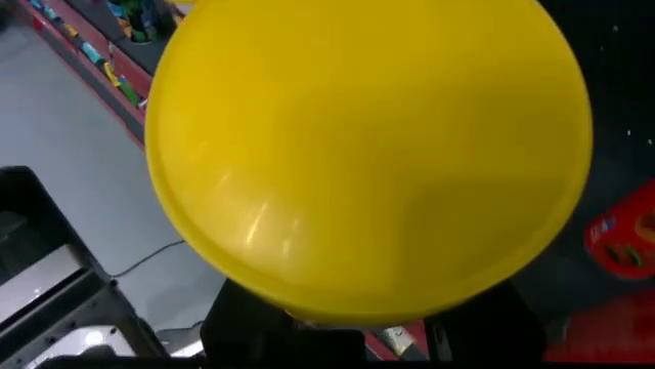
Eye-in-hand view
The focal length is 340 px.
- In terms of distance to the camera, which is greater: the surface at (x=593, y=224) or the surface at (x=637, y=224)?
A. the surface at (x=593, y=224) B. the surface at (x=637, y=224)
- A
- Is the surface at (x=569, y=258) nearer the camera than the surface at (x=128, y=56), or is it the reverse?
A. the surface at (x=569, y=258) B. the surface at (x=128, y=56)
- A
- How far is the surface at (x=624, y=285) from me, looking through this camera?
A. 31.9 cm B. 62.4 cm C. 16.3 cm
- A
